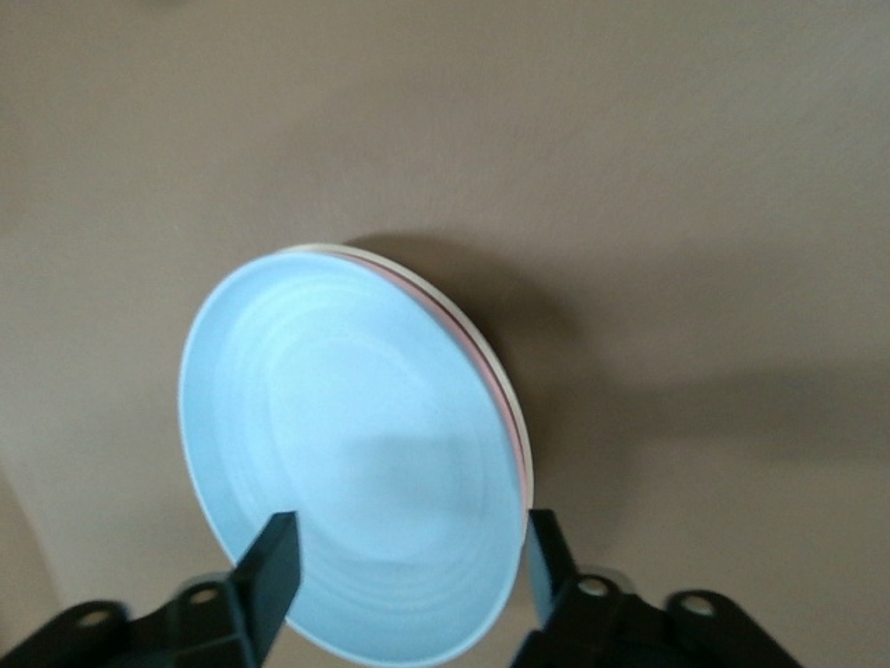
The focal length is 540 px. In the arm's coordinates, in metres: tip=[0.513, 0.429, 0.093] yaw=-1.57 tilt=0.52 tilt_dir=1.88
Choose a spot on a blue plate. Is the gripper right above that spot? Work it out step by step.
Blue plate: at (348, 446)
Where the gripper would land: (494, 446)
Error right in the picture ≈ -0.076 m
Error up in the picture ≈ -0.016 m
Picture right, in the arm's axes = (cos(yaw), sin(yaw)) = (cos(-1.57), sin(-1.57)) = (0.001, -1.000)
Picture up, in the arm's axes = (-sin(yaw), cos(yaw)) = (1.000, 0.001)
Move = error right × picture right + error up × picture up = -0.076 × (0.001, -1.000) + (-0.016) × (1.000, 0.001) = (-0.016, 0.076) m
Target = tip + move = (0.513, 0.429) + (-0.016, 0.076) = (0.497, 0.505) m
Length of the move = √((-0.016)² + 0.076²) = 0.078 m
Lined up (within 0.02 m)? 0.078 ≥ 0.02, so no
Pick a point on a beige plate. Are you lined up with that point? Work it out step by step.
Beige plate: at (516, 407)
Where the gripper would land: (494, 446)
Error right in the picture ≈ 0.006 m
Error up in the picture ≈ 0.017 m
Picture right, in the arm's axes = (cos(yaw), sin(yaw)) = (cos(-1.57), sin(-1.57)) = (0.001, -1.000)
Picture up, in the arm's axes = (-sin(yaw), cos(yaw)) = (1.000, 0.001)
Move = error right × picture right + error up × picture up = 0.006 × (0.001, -1.000) + 0.017 × (1.000, 0.001) = (0.017, -0.006) m
Target = tip + move = (0.513, 0.429) + (0.017, -0.006) = (0.530, 0.423) m
Length of the move = √(0.017² + (-0.006)²) = 0.018 m
Lined up (within 0.02 m)? 0.018 < 0.02, so yes
